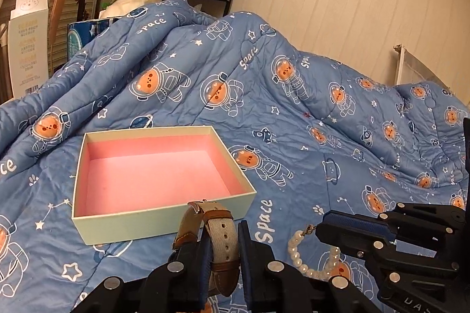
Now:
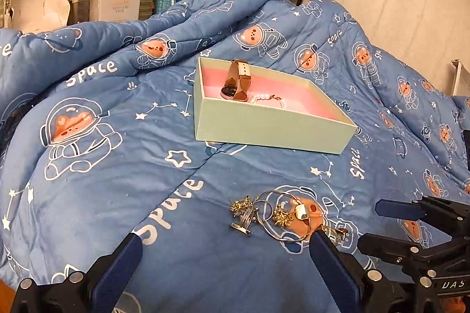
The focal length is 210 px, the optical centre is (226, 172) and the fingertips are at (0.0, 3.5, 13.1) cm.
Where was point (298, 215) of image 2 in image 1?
out of view
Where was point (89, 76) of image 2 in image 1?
out of view
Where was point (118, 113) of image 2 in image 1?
[22, 225]
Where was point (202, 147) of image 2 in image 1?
[91, 253]
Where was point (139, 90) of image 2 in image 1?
[38, 186]
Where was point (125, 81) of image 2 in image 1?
[26, 175]
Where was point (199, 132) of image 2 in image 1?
[85, 239]
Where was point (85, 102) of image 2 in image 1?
out of view
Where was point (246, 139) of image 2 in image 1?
[130, 235]
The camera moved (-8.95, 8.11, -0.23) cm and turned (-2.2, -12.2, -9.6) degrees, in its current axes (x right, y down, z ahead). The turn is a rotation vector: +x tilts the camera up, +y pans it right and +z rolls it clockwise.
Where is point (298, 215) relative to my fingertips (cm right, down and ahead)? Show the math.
In image 1: out of view, so can't triangulate
Estimated depth ≈ 17.1 cm
Right of the camera ≈ 6.2 cm
Down from the camera ≈ 3.7 cm
From the fingertips = (right, down, depth) − fingertips = (6.2, 3.7, 17.1) − (0.0, 3.5, 13.1) = (6.2, 0.2, 4.0) cm
Between the fingers? no
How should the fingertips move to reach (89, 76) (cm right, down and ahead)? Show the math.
In image 1: out of view, so can't triangulate
Estimated depth ≈ 20.7 cm
Right of the camera ≈ -17.7 cm
Down from the camera ≈ -12.5 cm
From the fingertips = (right, down, depth) − fingertips = (-17.7, -12.5, 20.7) − (0.0, 3.5, 13.1) = (-17.7, -16.0, 7.6) cm
Between the fingers? no
